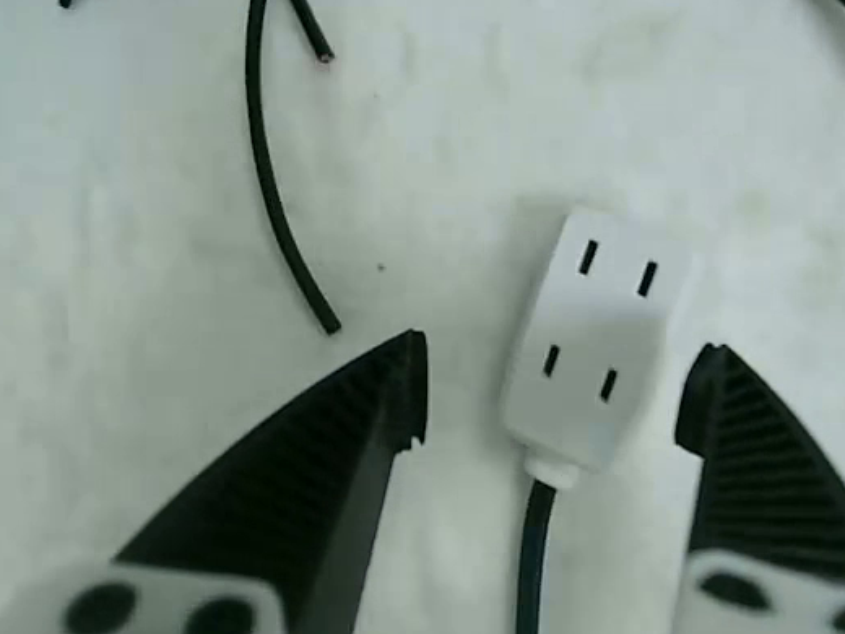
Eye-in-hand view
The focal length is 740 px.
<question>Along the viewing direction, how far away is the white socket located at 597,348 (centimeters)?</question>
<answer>About 14.4 cm.</answer>
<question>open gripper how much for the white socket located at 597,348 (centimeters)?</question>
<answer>About 2.6 cm.</answer>
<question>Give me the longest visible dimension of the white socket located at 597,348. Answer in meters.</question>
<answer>About 0.058 m.</answer>
